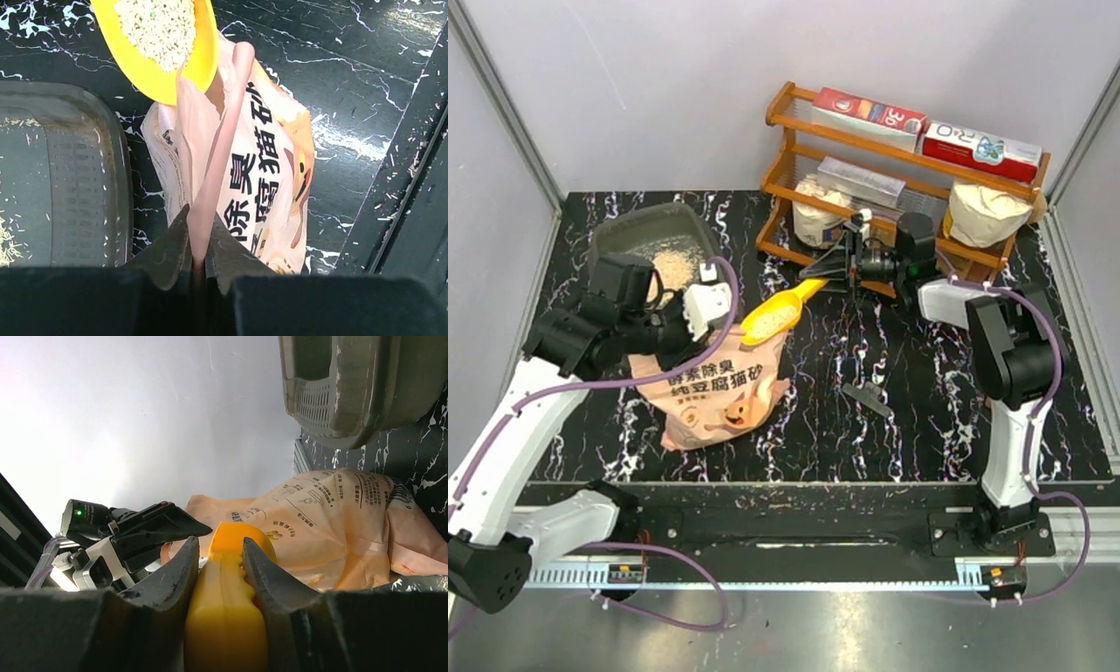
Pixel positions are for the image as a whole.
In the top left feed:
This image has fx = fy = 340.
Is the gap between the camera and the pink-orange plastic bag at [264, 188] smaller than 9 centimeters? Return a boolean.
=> false
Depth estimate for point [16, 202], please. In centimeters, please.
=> 38.1
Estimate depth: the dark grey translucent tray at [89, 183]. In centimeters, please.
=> 30.1
